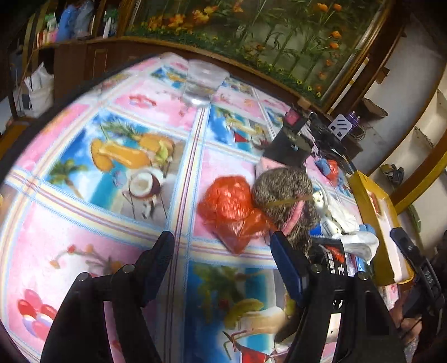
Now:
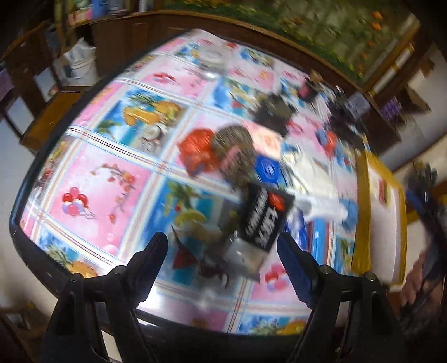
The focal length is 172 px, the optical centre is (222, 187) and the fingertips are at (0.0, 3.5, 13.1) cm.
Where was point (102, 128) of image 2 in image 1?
[58, 175]
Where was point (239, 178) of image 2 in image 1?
[304, 241]
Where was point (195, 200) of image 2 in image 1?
[243, 284]
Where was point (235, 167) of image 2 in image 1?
[298, 227]
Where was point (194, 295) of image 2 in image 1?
out of view
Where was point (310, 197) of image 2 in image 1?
[353, 237]
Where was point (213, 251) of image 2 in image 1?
[286, 338]
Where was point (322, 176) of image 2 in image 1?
[343, 209]
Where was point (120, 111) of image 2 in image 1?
[85, 147]
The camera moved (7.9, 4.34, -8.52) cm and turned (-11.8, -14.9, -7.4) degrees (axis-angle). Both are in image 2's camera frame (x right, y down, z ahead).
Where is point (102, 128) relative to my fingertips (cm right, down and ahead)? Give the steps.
Same point in image 1: (58, 175)
Lens distortion: significant, but it mostly cancels in the depth
With the camera's turn undone = (58, 175) rotated by (11.8, 14.9, 7.4) degrees = (127, 128)
Parallax in x = 127 - 102 = 25 px
Pixels from centre = 127 - 222 = -95 px
Depth = (focal length * move right - pixels from centre * move ahead) / parallax = (172 * 7.9 - (-95) * (-8.52)) / 25 = (1358.8 - 809.4) / 25 = 549.4 / 25 = 22.0 cm
Right of the camera ~ -19.9 cm
Down from the camera ~ -9.8 cm
From the fingertips = (right, down, depth) - fingertips = (-19.9, -9.8, 22.0) - (0.0, 3.5, 13.1) = (-19.9, -13.3, 8.9) cm
Would the fingertips close on that exact spot? no
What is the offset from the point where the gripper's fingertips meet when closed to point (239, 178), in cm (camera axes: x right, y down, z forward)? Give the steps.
Same point in image 1: (304, 241)
Lens distortion: significant, but it mostly cancels in the depth
With the camera's turn undone = (304, 241) rotated by (11.8, 14.9, 7.4) degrees = (355, 224)
Parallax in x = 355 - 239 = 116 px
Pixels from centre = 355 - 222 = 133 px
Depth = (focal length * move right - pixels from centre * move ahead) / parallax = (172 * 7.9 - 133 * (-8.52)) / 116 = (1358.8 - (-1133.16)) / 116 = 2491.96 / 116 = 21.5 cm
Right of the camera = (x - centre x) * depth / focal length = (239 - 222) * 21.5 / 172 = 2.1 cm
Down from the camera = (y - centre y) * depth / focal length = (178 - 187) * 21.5 / 172 = -1.1 cm
From the fingertips = (right, down, depth) - fingertips = (2.1, -1.1, 21.5) - (0.0, 3.5, 13.1) = (2.1, -4.6, 8.4) cm
Would the fingertips close on that exact spot? no
